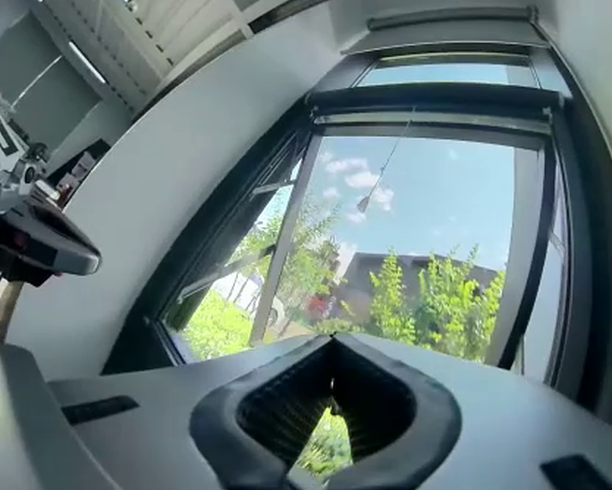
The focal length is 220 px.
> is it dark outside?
No, it's bright daylight.
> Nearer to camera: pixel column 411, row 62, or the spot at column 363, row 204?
the spot at column 363, row 204
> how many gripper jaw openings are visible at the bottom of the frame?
There is one.
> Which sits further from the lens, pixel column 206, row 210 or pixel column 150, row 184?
pixel column 206, row 210
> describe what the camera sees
A wide-angle wrist view looks past a dark gripper toward a dark-framed window, with green plants, a dark-roofed building and a partly cloudy blue sky outside, and part of some equipment at the left edge.
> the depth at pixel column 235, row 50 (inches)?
17.2 in
